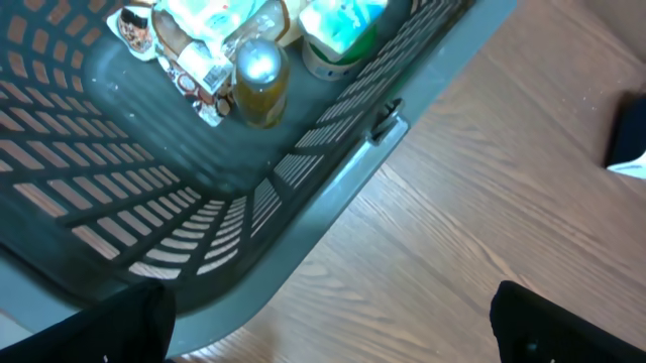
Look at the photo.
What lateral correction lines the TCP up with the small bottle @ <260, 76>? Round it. 4 cm left
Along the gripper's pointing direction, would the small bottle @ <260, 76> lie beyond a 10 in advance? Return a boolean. false
